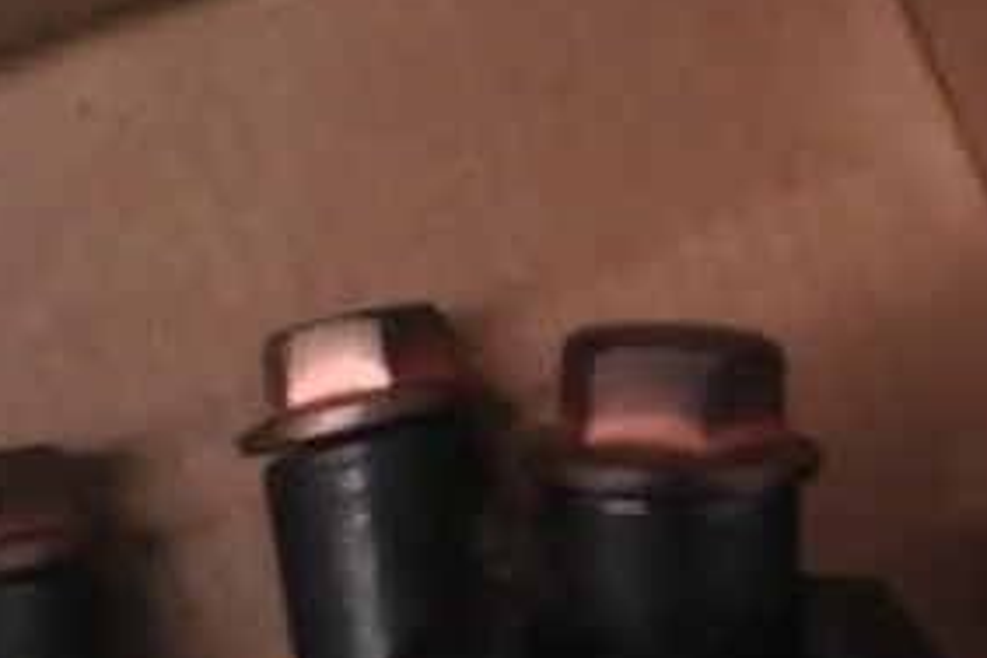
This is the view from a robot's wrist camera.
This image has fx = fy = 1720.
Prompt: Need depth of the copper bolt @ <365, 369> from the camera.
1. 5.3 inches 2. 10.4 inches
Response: 1

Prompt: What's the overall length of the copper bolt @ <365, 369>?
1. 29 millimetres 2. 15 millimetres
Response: 2

